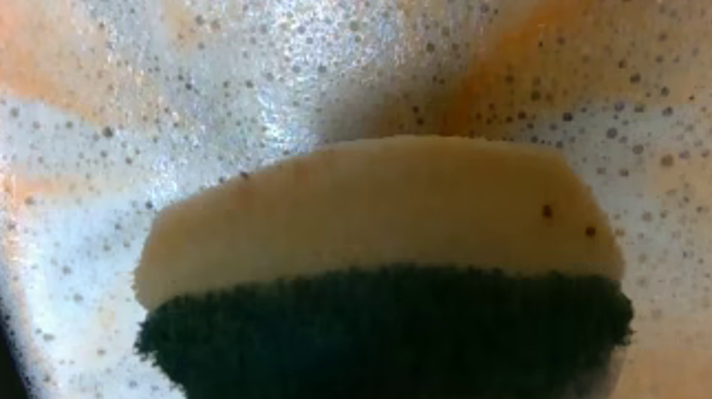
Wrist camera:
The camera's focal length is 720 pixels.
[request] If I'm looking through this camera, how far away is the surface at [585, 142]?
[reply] Approximately 134 millimetres.
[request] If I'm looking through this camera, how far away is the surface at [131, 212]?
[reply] Approximately 148 millimetres.
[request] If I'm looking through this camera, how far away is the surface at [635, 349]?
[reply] Approximately 143 millimetres.
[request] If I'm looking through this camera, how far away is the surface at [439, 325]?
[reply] Approximately 79 millimetres.
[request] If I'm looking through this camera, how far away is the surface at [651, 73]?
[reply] Approximately 129 millimetres.
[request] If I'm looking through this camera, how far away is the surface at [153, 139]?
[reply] Approximately 144 millimetres.
